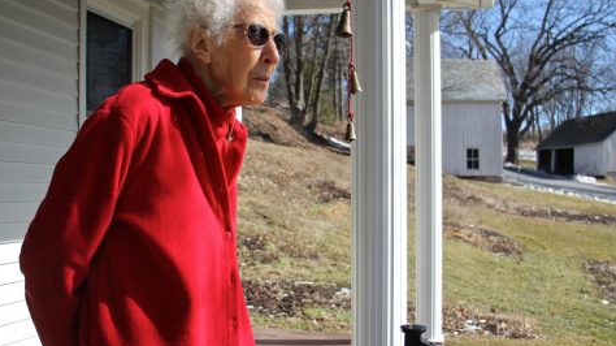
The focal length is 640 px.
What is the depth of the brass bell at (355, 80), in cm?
200.0
